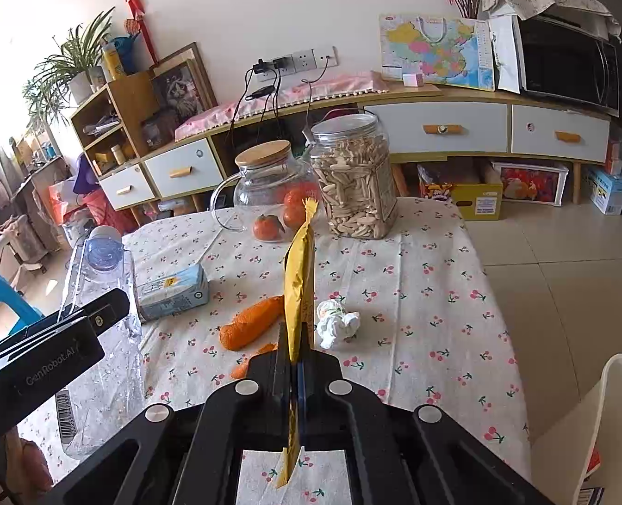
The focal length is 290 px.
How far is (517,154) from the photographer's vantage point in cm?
72.4

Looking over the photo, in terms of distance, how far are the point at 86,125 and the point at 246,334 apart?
1.453 m

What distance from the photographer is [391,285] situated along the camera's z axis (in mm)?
303

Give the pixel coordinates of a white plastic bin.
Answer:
[596,422]

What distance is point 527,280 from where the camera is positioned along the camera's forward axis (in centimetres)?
60.2

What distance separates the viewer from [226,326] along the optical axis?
0.289 meters

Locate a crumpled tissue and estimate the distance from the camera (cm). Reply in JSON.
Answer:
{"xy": [337, 323], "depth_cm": 25.3}

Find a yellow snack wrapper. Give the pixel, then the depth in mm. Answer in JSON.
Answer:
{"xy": [299, 283], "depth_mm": 112}

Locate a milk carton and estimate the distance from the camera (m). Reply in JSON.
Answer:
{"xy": [173, 292], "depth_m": 0.331}

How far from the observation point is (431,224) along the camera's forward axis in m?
0.369

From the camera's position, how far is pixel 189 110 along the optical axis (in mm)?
1137

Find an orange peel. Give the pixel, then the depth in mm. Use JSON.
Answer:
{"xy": [254, 323], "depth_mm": 289}

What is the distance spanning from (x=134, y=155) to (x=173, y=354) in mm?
1215

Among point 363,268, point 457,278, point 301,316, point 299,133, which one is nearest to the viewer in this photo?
point 301,316

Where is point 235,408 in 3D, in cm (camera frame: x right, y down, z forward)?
(-2.0, 4.2, 6.7)

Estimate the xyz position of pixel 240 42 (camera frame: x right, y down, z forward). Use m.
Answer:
(-0.277, -0.875, 0.922)

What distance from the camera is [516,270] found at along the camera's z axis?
0.637 m

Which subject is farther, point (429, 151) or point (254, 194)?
point (429, 151)

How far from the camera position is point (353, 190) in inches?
13.76

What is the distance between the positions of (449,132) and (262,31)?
0.813 m

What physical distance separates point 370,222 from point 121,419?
0.385 meters

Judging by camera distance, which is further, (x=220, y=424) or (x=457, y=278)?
(x=457, y=278)
